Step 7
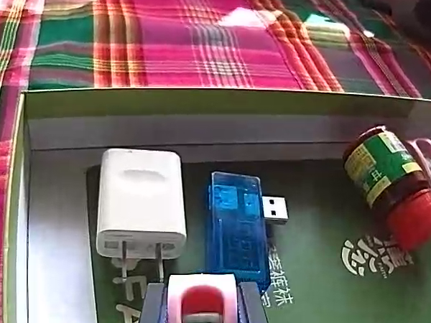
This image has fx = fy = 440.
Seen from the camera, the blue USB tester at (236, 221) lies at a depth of 171 mm.
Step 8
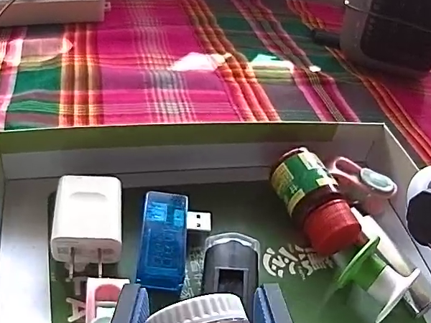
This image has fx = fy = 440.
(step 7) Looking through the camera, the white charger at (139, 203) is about 163 mm away.
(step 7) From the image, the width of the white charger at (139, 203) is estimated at 32 mm.
